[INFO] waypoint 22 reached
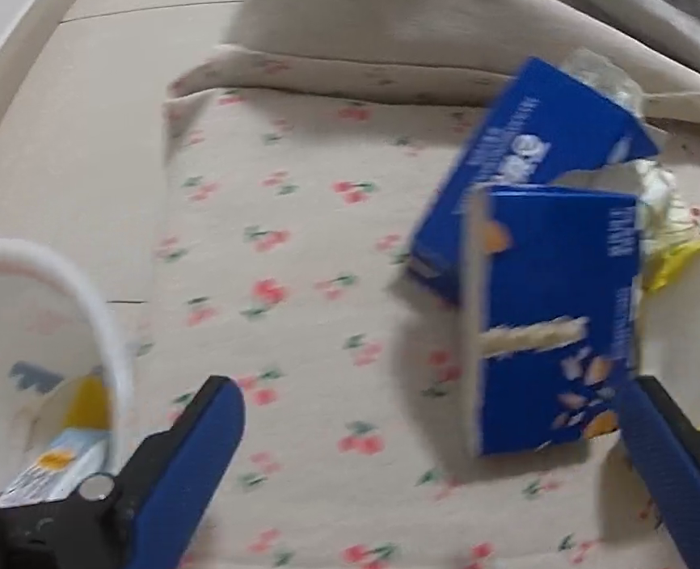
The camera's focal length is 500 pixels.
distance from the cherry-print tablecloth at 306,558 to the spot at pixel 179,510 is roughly 0.097 meters
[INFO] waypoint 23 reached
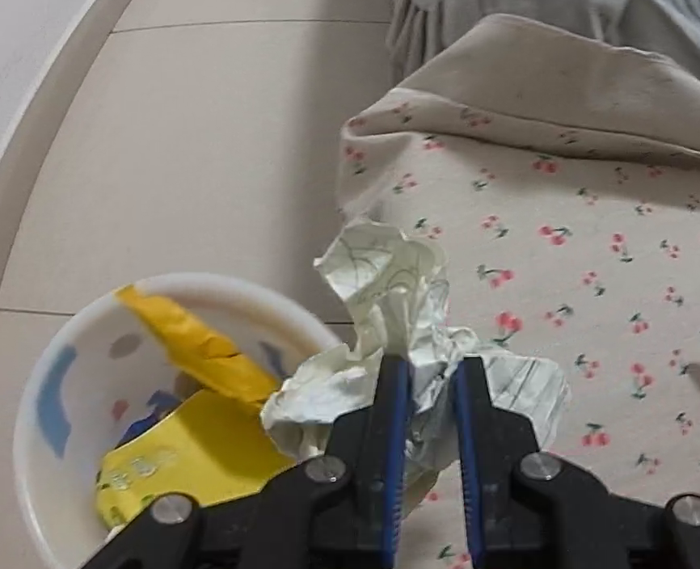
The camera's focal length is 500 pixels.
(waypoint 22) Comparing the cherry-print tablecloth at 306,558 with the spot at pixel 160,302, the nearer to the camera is the cherry-print tablecloth at 306,558.
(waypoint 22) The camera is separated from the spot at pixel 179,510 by 0.083 meters.
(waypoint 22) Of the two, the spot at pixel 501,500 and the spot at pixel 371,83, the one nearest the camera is the spot at pixel 501,500.
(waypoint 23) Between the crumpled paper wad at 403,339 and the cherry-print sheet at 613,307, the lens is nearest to the crumpled paper wad.
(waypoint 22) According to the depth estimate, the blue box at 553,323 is 0.152 meters from the camera.
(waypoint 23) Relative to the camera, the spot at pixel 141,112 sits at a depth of 0.721 meters.
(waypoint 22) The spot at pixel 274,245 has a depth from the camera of 0.215 meters.
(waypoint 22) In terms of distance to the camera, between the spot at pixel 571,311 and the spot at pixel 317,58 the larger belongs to the spot at pixel 317,58.
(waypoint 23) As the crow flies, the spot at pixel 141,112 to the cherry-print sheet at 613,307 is 0.739 meters.
